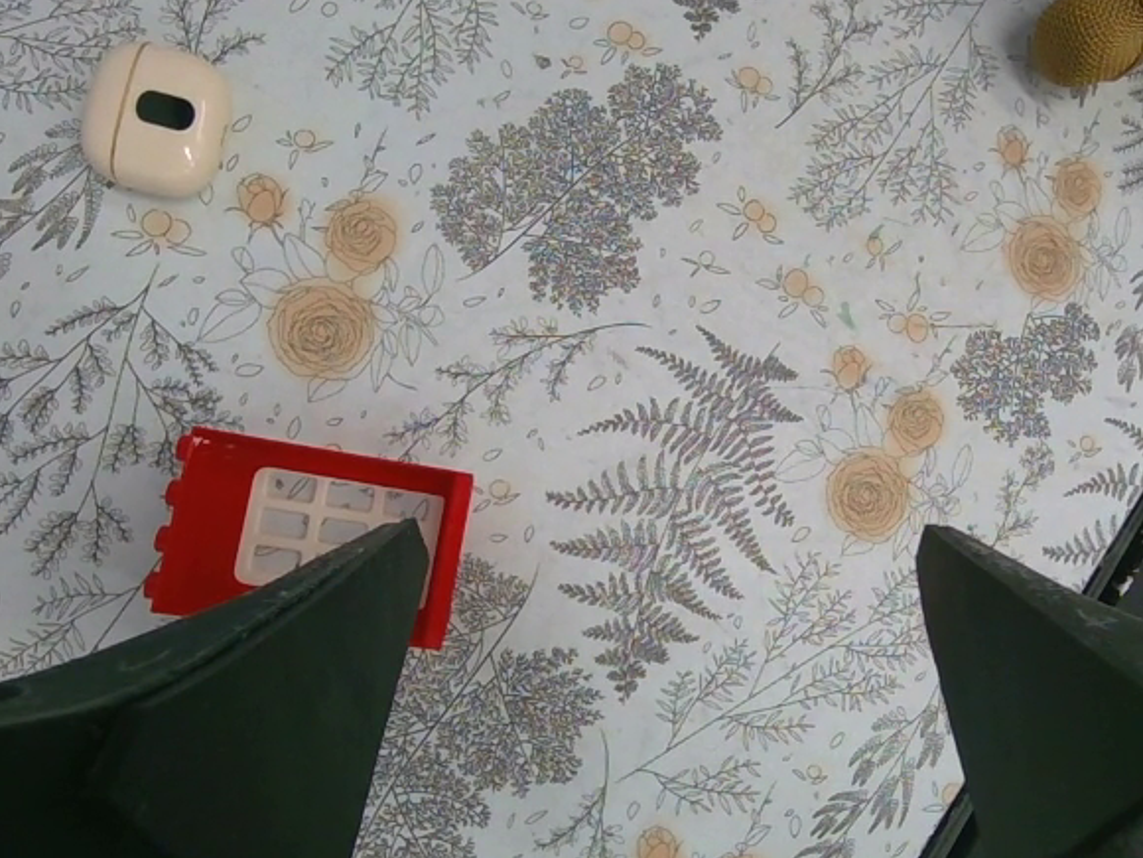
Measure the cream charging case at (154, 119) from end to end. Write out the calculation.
True size ≈ 5.3 cm
Edges: (139, 192), (170, 47)
Size in the image = √((170 − 139)² + (192 − 47)²) = 148 px
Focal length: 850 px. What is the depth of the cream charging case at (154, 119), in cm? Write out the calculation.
Distance = focal length × true size / size in the image = 850 × 5.3 / 148 = 30.4 cm
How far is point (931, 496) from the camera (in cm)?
38.3
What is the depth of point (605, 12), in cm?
36.5
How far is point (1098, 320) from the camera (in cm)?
40.9
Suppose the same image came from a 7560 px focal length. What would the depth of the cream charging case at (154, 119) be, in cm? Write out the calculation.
Distance = focal length × true size / size in the image = 7560 × 5.3 / 148 = 270.7 cm
